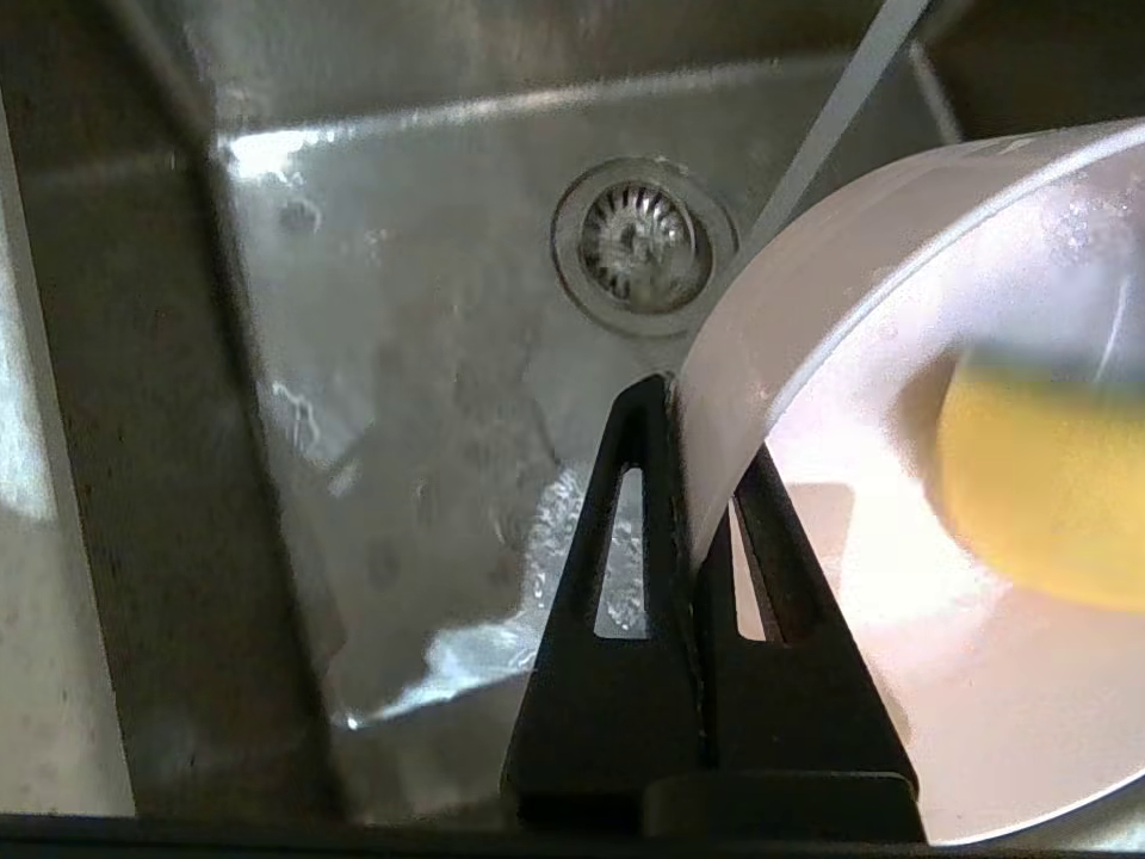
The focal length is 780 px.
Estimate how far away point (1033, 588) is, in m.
0.162
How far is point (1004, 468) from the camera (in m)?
0.159
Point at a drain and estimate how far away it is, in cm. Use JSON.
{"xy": [643, 236], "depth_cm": 46.4}
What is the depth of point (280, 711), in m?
0.321
